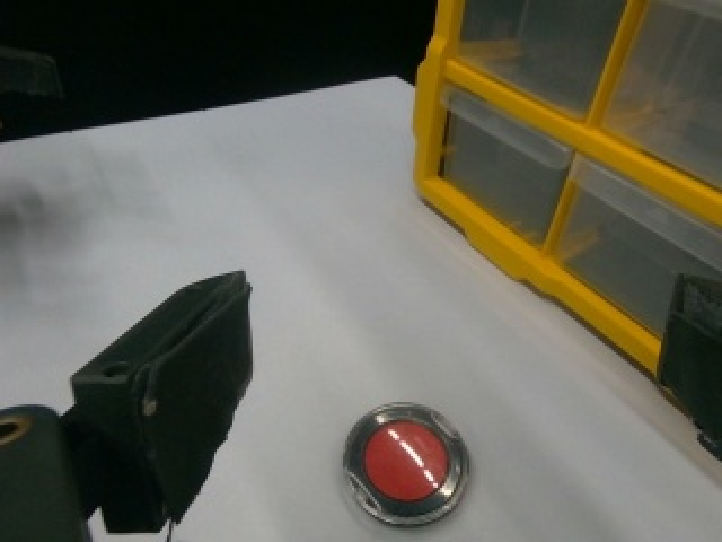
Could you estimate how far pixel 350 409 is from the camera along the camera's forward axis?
0.267 m

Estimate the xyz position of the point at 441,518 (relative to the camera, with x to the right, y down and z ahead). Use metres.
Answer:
(0.037, 0.112, 0.220)

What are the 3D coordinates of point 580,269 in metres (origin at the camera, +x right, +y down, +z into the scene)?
(0.144, -0.001, 0.308)

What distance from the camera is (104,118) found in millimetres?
514

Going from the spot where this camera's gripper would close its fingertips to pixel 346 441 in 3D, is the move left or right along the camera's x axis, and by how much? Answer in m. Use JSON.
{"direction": "left", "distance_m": 0.026}

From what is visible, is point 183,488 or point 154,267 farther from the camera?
point 154,267

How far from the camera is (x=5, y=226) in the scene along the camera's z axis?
37.8 cm

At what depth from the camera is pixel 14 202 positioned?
1.317 feet

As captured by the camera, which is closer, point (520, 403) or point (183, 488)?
point (183, 488)

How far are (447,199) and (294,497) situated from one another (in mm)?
243

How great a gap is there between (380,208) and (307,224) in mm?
62

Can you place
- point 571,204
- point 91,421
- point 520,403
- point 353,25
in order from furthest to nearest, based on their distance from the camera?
1. point 353,25
2. point 571,204
3. point 520,403
4. point 91,421

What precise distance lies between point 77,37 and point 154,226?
233 mm

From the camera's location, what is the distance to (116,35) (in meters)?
0.491

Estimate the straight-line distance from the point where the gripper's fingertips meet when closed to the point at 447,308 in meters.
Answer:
0.219

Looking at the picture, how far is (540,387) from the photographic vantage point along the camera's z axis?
0.915ft

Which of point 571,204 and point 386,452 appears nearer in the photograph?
point 386,452

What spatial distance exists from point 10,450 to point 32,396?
25.3cm

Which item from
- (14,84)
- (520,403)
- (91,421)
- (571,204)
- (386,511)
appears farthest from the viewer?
(14,84)

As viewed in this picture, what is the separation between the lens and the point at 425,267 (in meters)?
0.356

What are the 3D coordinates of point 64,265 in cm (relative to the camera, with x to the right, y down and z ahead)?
(-19.8, -0.4, 34.7)

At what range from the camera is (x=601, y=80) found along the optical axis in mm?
248

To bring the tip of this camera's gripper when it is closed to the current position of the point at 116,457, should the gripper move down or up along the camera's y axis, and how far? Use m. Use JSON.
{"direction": "down", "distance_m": 0.018}

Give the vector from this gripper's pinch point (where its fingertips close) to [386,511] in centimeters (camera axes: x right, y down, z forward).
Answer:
(-0.7, 10.2, 10.9)

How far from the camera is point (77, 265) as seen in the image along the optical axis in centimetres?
34.8

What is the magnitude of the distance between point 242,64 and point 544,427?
49.4cm

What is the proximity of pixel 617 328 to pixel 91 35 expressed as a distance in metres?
0.520
